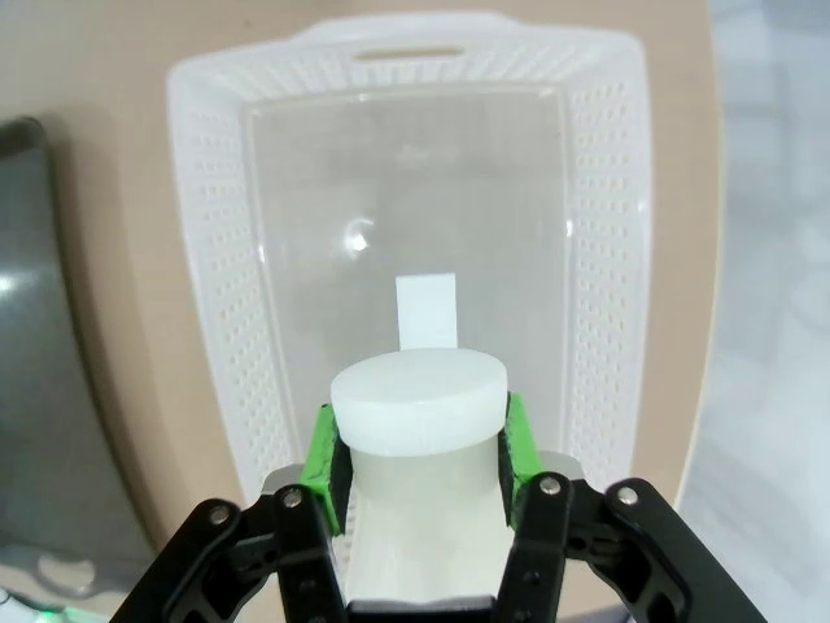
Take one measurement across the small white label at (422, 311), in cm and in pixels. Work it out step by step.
Actual span ≈ 3.5 cm
Edges: (397, 313), (455, 310)
Span in the image = √((455 − 397)² + (313 − 310)²) = 58 px
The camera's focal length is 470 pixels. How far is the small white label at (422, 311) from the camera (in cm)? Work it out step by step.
Distance from the camera = focal length × actual span / span in the image = 470 × 3.5 / 58 = 28.4 cm
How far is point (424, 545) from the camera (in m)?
0.129
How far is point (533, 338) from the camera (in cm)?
29.7
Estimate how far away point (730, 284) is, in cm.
100.4
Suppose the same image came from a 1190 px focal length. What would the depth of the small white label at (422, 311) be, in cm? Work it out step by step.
Distance from the camera = focal length × actual span / span in the image = 1190 × 3.5 / 58 = 71.8 cm
